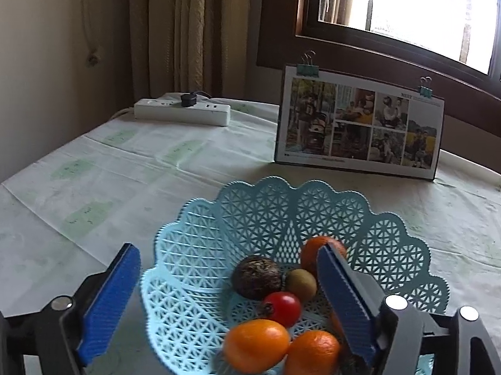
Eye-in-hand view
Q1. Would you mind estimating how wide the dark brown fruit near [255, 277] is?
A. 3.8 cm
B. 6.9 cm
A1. A. 3.8 cm

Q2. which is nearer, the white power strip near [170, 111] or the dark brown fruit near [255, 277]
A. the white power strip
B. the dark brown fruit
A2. B. the dark brown fruit

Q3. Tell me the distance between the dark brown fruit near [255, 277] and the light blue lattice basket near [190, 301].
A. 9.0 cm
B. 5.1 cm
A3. B. 5.1 cm

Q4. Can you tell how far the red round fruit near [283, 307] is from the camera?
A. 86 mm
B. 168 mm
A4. B. 168 mm

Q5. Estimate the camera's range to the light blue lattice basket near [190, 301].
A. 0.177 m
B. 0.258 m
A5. A. 0.177 m

